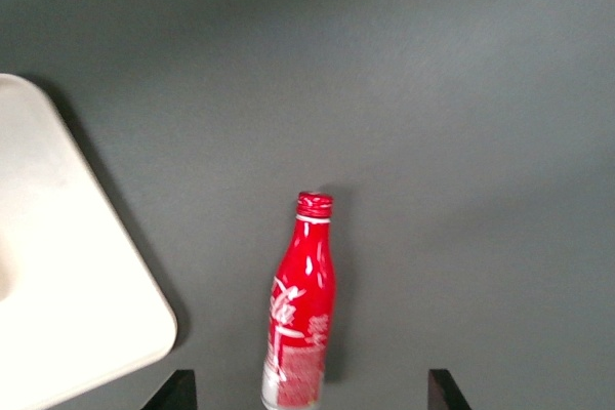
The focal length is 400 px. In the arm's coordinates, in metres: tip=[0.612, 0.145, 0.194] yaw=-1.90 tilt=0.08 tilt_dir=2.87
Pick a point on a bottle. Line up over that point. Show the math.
Bottle: pixel (303, 281)
Spot straight below the gripper: (319, 270)
Error right in the image ≈ -0.012 m
Error up in the image ≈ -0.007 m
Image right, in the arm's axes = (cos(yaw), sin(yaw)) = (cos(-1.90), sin(-1.90)) = (-0.323, -0.946)
Image up, in the arm's axes = (-sin(yaw), cos(yaw)) = (0.946, -0.323)
Move = error right × image right + error up × image up = -0.012 × (-0.323, -0.946) + (-0.007) × (0.946, -0.323) = (-0.003, 0.014) m
Goal = tip + move = (0.612, 0.145) + (-0.003, 0.014) = (0.609, 0.159) m
Length of the move = √((-0.003)² + 0.014²) = 0.014 m
Lined up already (within 0.02 m)? 0.014 < 0.02, so yes
